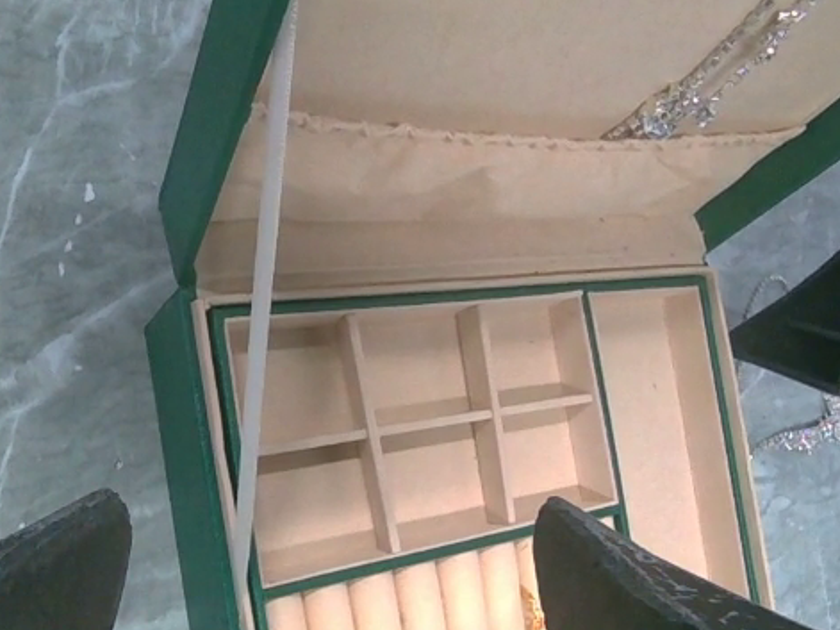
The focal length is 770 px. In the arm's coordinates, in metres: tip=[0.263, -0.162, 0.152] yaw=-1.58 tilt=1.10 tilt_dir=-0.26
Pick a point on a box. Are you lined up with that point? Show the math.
Box: at (184, 427)
Going straight down, the gripper lands at: (202, 514)
Gap right in the picture ~ -0.003 m
Gap up in the picture ~ 0.028 m
Picture right, in the arm's axes = (cos(yaw), sin(yaw)) = (cos(-1.58), sin(-1.58)) = (-0.009, -1.000)
Picture up, in the arm's axes = (-sin(yaw), cos(yaw)) = (1.000, -0.009)
Move = gap right * picture right + gap up * picture up = -0.003 * (-0.009, -1.000) + 0.028 * (1.000, -0.009) = (0.028, 0.003) m
New position = tip + move = (0.263, -0.162) + (0.028, 0.003) = (0.291, -0.159) m
Distance to move = sqrt(0.028**2 + 0.003**2) = 0.028 m
Lined up (within 0.02 m)? 0.028 >= 0.02, so no
